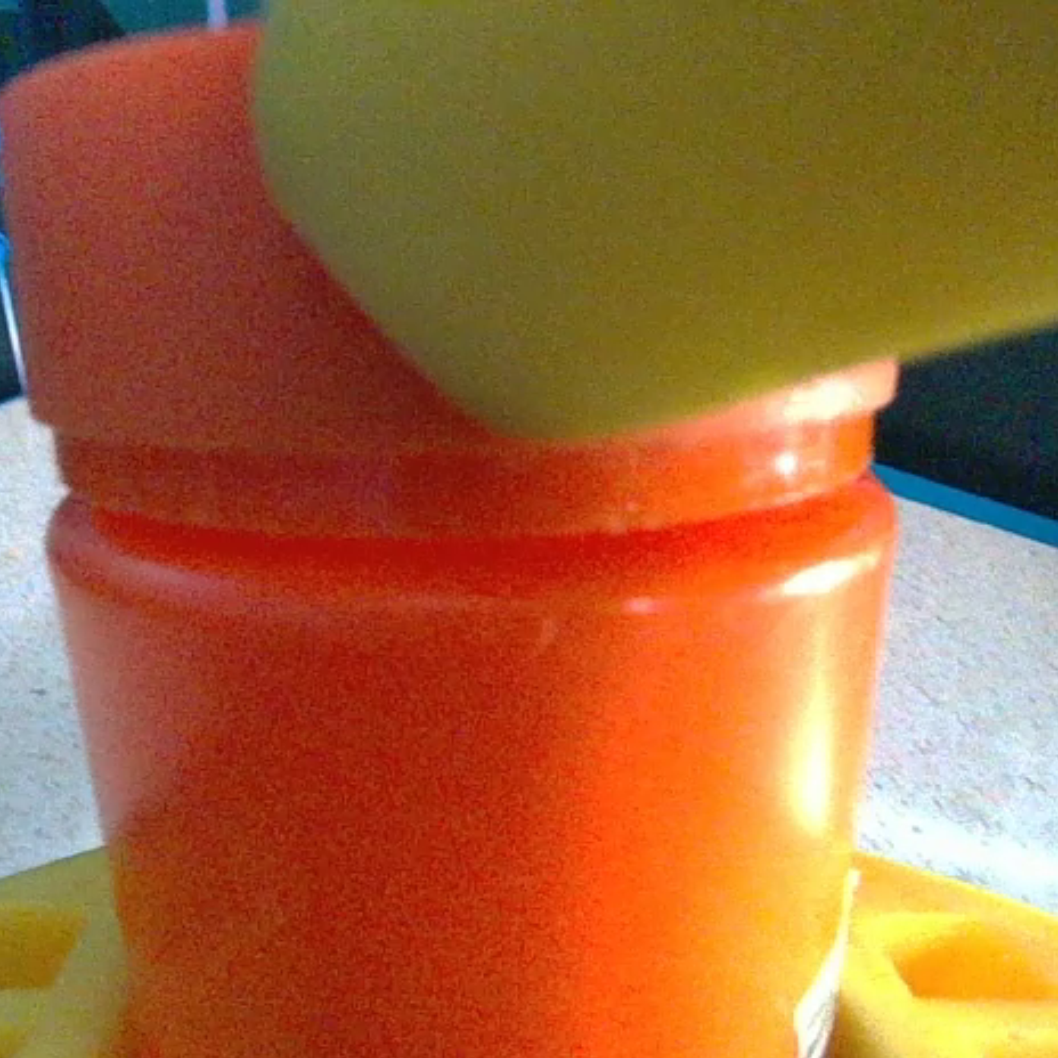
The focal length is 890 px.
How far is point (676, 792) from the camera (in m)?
0.047
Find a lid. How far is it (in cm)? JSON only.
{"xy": [213, 386], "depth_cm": 4.3}
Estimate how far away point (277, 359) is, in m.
0.042
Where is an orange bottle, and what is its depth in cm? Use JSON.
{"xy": [477, 728], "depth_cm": 4.4}
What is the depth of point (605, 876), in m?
0.047
